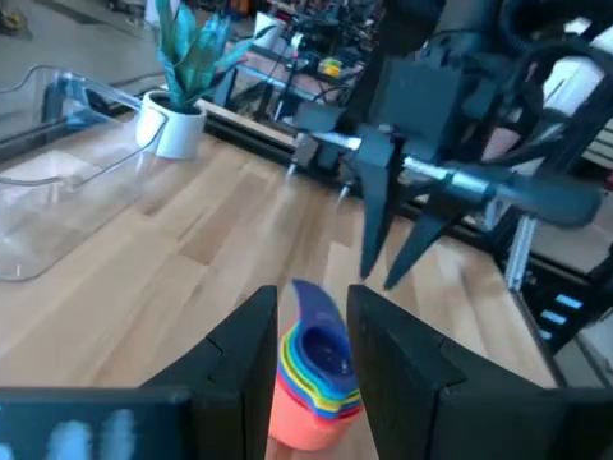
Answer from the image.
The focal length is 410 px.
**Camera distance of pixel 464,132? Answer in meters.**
approx. 0.235 m

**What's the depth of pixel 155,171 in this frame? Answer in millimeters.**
approx. 582 mm

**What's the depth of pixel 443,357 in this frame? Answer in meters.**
approx. 0.069 m

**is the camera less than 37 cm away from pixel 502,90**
yes

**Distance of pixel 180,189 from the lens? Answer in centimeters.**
approx. 56.9 cm

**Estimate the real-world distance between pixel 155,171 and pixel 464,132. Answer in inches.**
approx. 18.2 in

